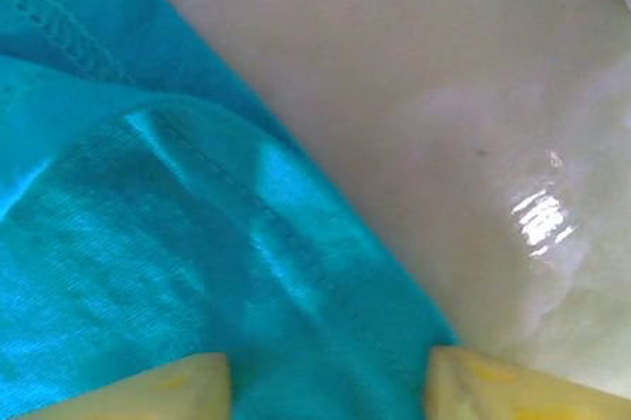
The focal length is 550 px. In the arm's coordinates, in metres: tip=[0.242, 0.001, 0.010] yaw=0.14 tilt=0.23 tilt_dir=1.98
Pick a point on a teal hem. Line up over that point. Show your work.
Teal hem: at (317, 386)
Going straight down, the gripper lands at: (331, 376)
Error right in the picture ≈ -0.002 m
Error up in the picture ≈ -0.001 m
Picture right, in the arm's axes = (cos(yaw), sin(yaw)) = (cos(0.14), sin(0.14)) = (0.990, 0.140)
Picture up, in the arm's axes = (-sin(yaw), cos(yaw)) = (-0.140, 0.990)
Move = error right · picture right + error up · picture up = -0.002 · (0.990, 0.140) + (-0.001) · (-0.140, 0.990) = (-0.002, -0.001) m
Target = tip + move = (0.242, 0.001) + (-0.002, -0.001) = (0.240, 0.000) m
Length of the move = √((-0.002)² + (-0.001)²) = 0.002 m
Lined up to begin with (within 0.02 m)? 0.002 < 0.02, so yes
